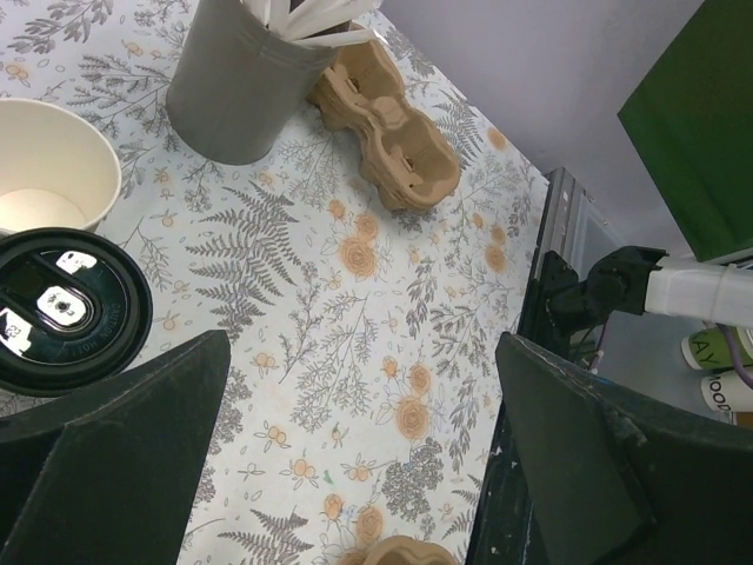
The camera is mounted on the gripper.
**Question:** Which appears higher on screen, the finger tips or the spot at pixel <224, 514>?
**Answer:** the finger tips

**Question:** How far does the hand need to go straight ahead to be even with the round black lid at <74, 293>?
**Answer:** 2.6 inches

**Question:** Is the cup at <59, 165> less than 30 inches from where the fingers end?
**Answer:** yes

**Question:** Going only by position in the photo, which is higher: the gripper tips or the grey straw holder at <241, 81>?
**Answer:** the grey straw holder at <241, 81>

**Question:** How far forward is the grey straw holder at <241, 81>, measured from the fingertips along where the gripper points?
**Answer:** 10.1 inches

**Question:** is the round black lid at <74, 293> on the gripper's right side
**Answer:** no

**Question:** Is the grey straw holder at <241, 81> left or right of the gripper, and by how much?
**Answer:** 3.7 inches to the left

